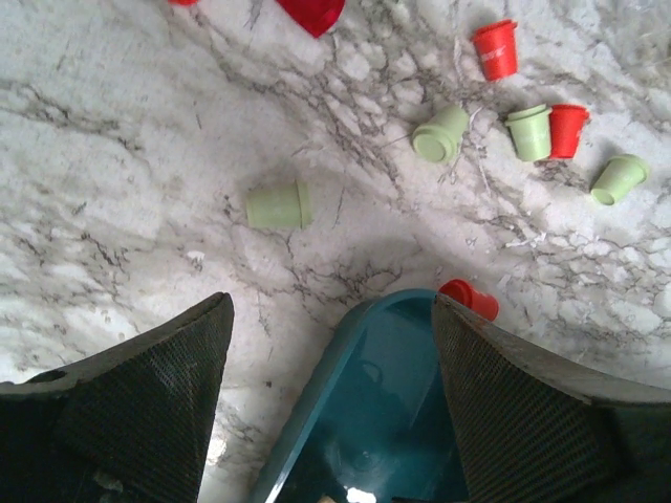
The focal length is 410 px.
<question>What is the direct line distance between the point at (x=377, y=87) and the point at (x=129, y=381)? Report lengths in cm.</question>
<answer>~30.1 cm</answer>
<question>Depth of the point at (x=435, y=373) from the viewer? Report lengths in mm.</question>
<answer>Estimated at 332 mm.</answer>
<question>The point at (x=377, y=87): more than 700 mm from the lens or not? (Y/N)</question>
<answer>N</answer>
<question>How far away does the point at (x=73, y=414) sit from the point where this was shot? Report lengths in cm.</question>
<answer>6.3 cm from the camera.</answer>
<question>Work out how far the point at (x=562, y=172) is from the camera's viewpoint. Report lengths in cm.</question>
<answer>38.4 cm from the camera.</answer>
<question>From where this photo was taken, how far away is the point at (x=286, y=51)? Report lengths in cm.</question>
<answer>30.3 cm or so.</answer>
